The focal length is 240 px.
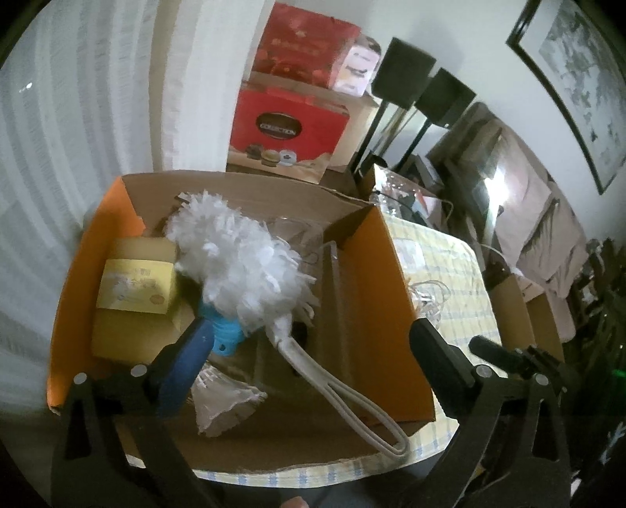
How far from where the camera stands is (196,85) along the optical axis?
0.24 m

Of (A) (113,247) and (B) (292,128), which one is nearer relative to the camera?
(A) (113,247)

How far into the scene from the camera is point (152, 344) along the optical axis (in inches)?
5.88

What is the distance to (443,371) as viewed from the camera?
0.07 m

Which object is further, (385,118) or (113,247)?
(385,118)

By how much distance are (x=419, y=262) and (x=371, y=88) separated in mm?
624

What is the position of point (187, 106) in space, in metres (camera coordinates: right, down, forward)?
(-0.161, -0.189, 0.243)

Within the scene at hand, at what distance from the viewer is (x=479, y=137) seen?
32.27 inches

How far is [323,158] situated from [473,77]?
0.90 metres

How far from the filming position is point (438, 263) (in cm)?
40.7

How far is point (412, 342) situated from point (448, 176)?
1.06 meters

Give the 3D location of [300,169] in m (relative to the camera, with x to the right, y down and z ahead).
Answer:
(-0.029, -0.234, 0.663)

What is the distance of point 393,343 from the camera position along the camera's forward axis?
208mm

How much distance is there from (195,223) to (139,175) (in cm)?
9.1

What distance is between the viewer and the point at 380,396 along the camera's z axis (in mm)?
203

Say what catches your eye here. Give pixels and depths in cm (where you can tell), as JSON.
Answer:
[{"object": "box", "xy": [395, 313], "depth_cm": 21.4}, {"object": "duster", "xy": [239, 250]}]

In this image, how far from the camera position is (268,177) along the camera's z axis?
244 millimetres

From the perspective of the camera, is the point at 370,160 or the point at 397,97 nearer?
the point at 397,97
